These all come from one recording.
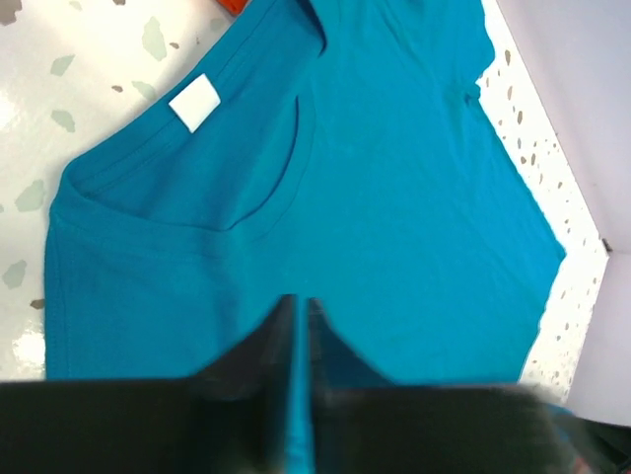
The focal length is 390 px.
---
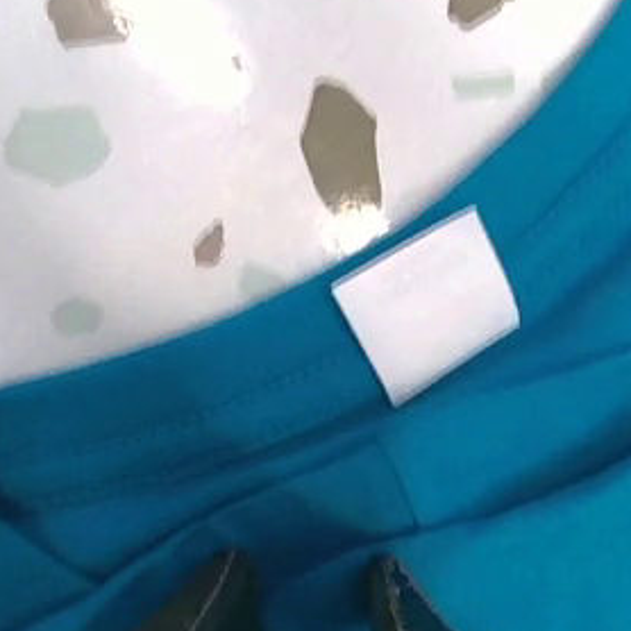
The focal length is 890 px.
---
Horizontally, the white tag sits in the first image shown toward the left.
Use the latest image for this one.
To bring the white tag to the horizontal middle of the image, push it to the left.
